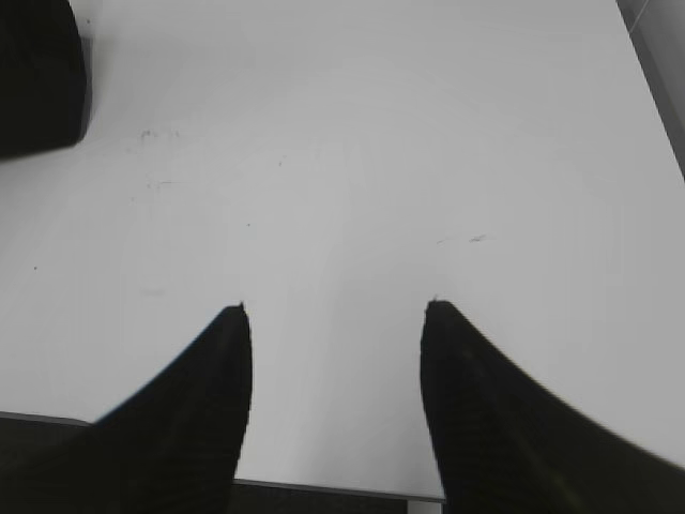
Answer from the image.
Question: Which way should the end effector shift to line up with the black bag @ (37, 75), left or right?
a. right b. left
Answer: b

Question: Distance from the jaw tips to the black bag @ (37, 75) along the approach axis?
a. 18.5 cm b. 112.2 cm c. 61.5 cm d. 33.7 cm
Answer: d

